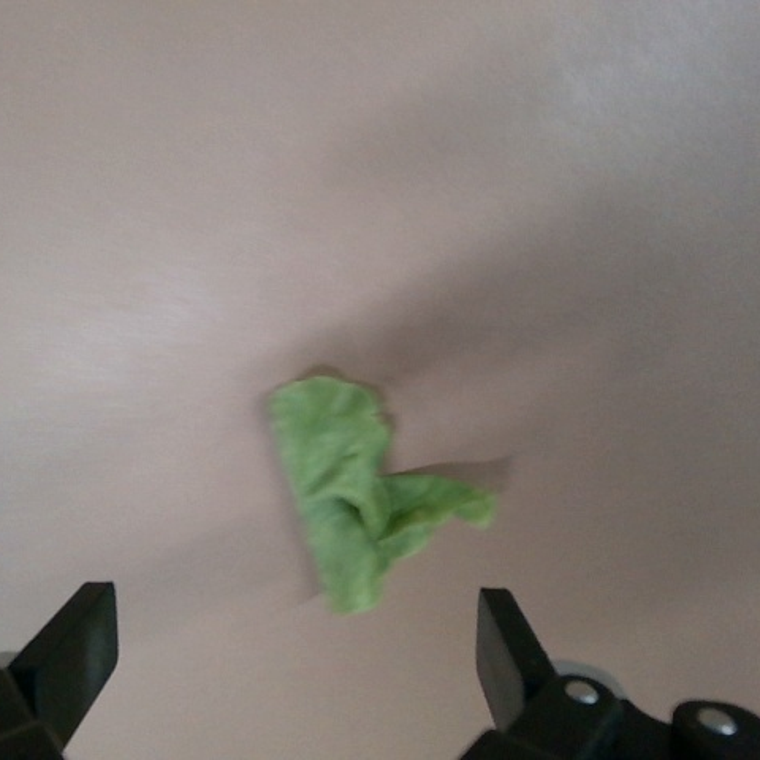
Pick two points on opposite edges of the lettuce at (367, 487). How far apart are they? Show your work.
Actual size ≈ 9.7 cm
Endpoints: (292, 382), (414, 552)
Apparent size = √((414 - 292)² + (552 - 382)²) = 209 px
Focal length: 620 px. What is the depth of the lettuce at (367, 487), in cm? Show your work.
Distance from the camera = focal length · actual size / apparent size = 620 · 9.7 / 209 = 28.8 cm
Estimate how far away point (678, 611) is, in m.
0.298
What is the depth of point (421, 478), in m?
0.276
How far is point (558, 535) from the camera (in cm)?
28.7
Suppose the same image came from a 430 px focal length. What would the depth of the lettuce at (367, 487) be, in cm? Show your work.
Distance from the camera = focal length · actual size / apparent size = 430 · 9.7 / 209 = 20.0 cm
